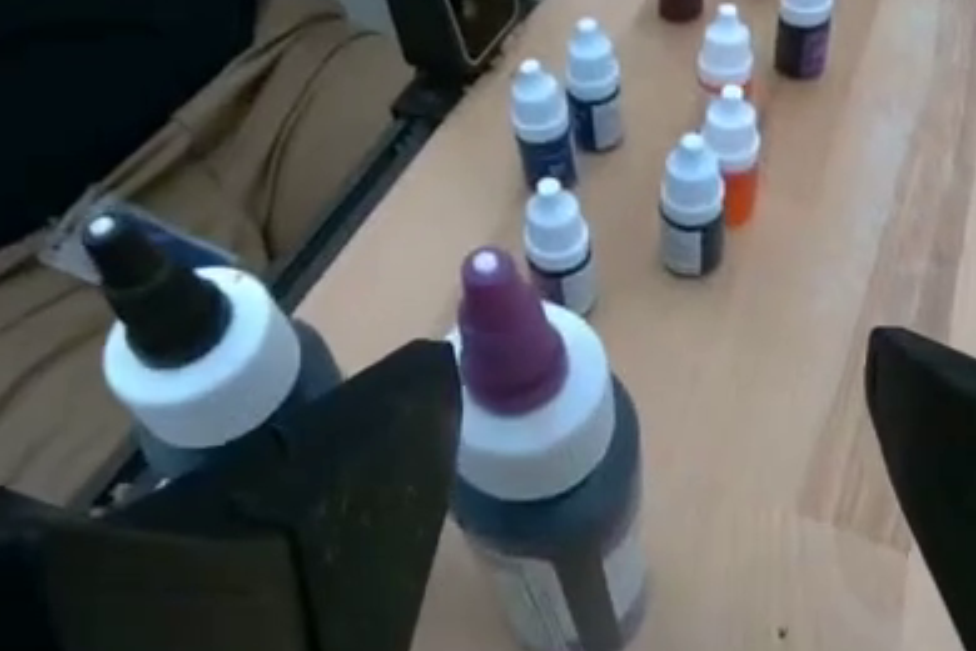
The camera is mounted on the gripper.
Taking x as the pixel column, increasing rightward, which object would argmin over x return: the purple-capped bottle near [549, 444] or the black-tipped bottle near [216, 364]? the black-tipped bottle
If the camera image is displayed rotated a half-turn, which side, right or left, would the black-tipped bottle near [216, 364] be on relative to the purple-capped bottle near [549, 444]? right
